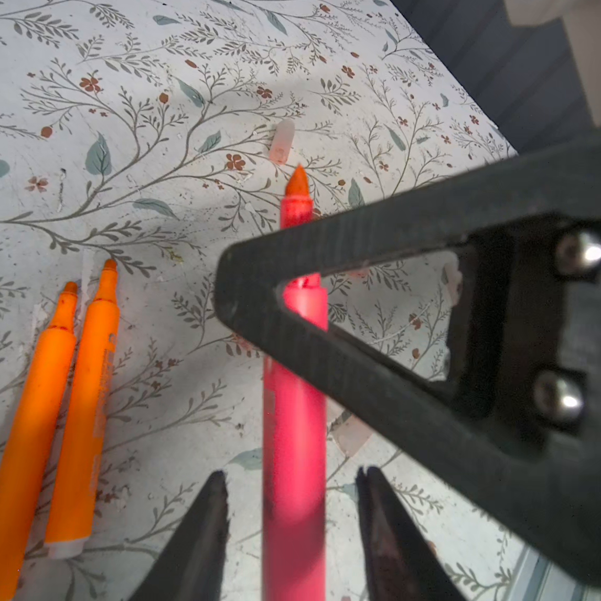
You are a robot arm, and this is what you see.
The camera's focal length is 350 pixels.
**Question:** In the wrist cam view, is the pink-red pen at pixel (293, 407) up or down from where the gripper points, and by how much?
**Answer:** Up by 1.0 inches.

